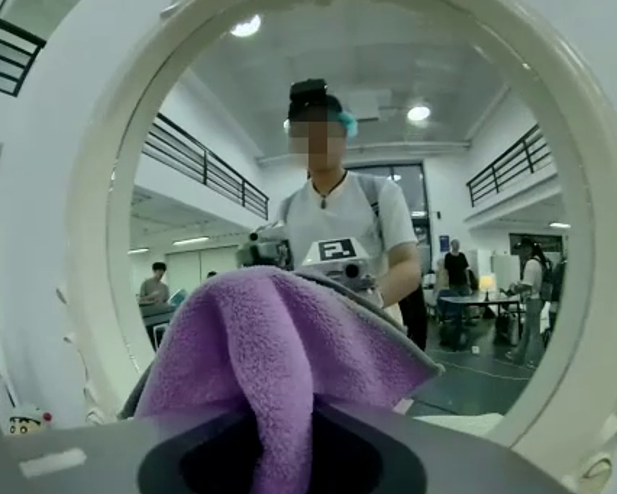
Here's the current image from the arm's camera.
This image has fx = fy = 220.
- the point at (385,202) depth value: 0.631 m.
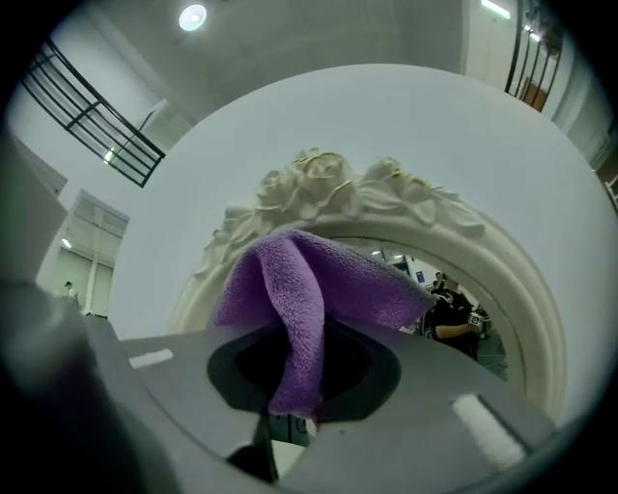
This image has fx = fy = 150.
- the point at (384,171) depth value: 0.108 m.
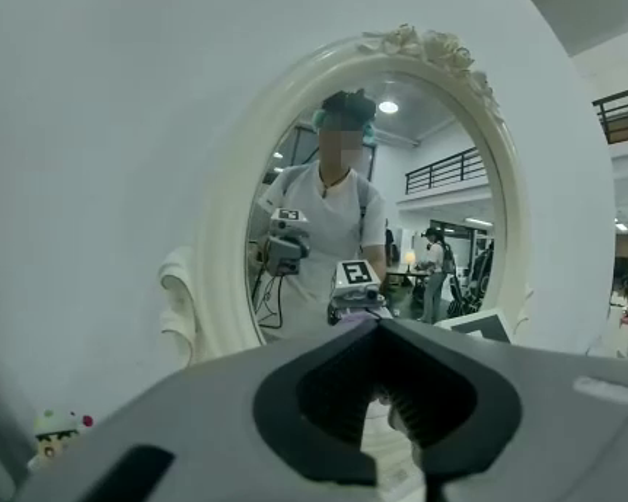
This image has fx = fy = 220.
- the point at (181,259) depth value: 0.229 m.
